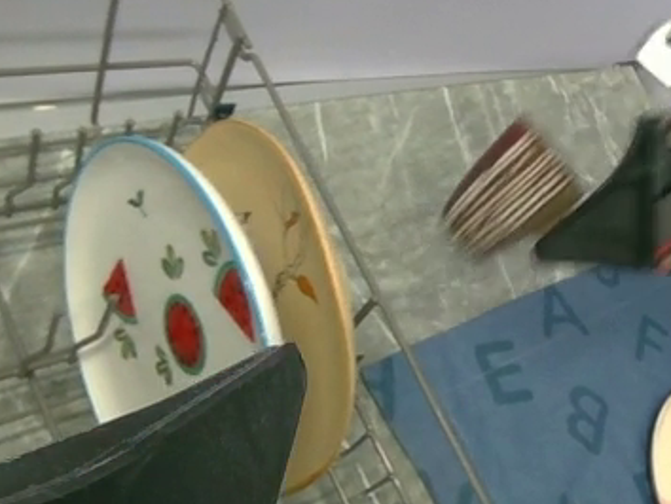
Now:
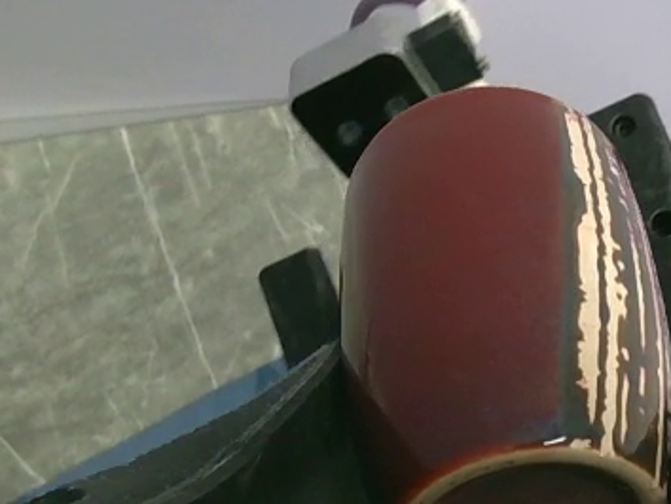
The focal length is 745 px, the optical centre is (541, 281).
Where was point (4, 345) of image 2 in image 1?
[374, 245]
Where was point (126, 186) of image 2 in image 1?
[448, 133]
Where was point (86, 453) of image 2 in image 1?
[427, 333]
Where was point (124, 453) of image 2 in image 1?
[452, 337]
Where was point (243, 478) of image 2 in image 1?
on the gripper
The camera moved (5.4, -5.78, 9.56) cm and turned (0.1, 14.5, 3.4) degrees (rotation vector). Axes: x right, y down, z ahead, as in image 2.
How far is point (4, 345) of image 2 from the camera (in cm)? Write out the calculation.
Match in image 1: (374, 245)
Lens distortion: too large to triangulate
Depth ≈ 48.0 cm
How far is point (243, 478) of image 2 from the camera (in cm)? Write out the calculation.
Match in image 1: it moves with the camera, so can't triangulate
Depth ≈ 9.0 cm
